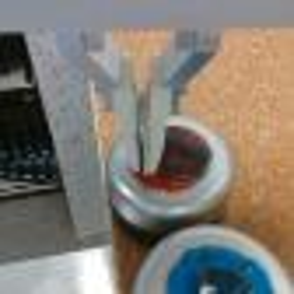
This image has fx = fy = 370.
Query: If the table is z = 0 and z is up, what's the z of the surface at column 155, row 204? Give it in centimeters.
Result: 3.5 cm
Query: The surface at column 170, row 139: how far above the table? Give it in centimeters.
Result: 4.2 cm
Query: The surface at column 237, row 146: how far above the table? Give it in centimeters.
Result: 0.0 cm
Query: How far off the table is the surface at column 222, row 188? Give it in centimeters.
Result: 3.5 cm
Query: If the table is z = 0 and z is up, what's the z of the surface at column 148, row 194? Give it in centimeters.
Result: 3.7 cm
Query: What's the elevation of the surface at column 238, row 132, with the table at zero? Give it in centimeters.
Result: 0.0 cm
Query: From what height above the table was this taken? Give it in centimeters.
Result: 18.8 cm
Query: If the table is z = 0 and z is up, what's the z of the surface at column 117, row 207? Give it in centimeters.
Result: 2.2 cm
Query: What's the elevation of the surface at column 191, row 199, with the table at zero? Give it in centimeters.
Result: 3.6 cm
